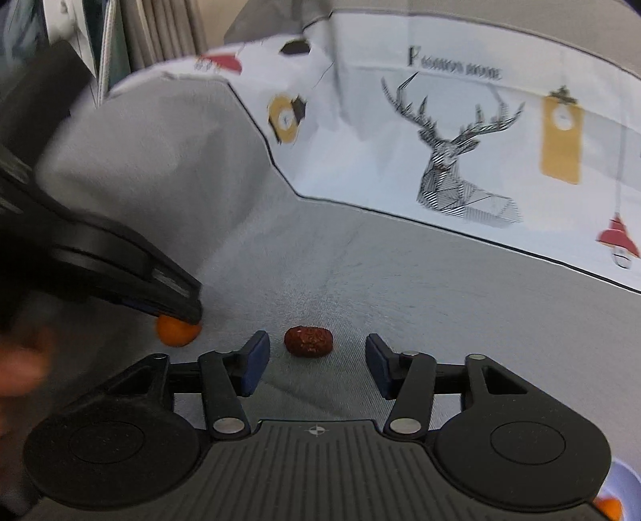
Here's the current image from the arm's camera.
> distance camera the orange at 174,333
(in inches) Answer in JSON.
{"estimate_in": 8.1}
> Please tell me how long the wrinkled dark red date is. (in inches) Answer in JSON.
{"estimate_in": 1.3}
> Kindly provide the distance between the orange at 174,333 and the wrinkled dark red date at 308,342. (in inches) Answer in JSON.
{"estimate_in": 4.0}
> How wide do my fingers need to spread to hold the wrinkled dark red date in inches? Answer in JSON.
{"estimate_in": 0.8}
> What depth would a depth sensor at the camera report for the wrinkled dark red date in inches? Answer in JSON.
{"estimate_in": 7.8}
